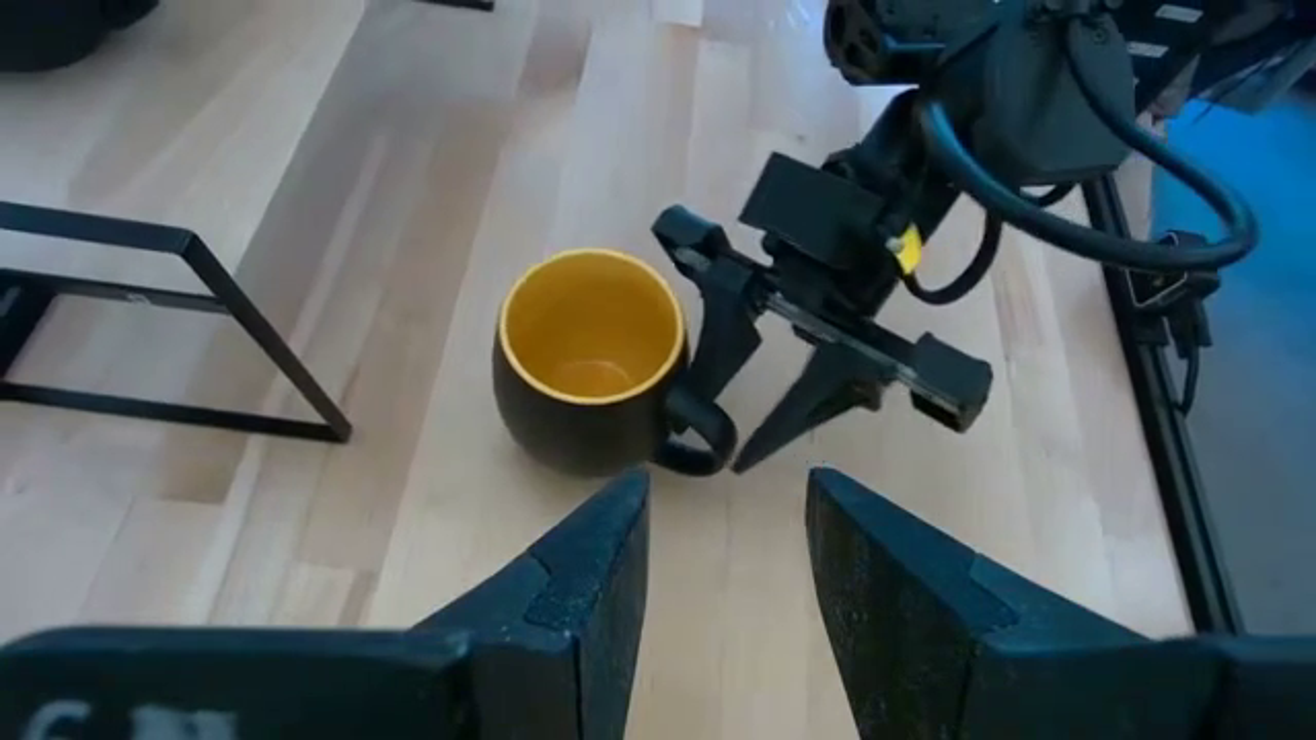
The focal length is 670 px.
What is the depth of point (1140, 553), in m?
0.407
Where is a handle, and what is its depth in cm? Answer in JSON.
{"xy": [691, 412], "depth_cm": 32.2}
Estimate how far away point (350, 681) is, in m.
0.035
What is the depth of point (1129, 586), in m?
0.396
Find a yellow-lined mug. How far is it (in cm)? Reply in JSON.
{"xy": [591, 350], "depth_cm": 37.3}
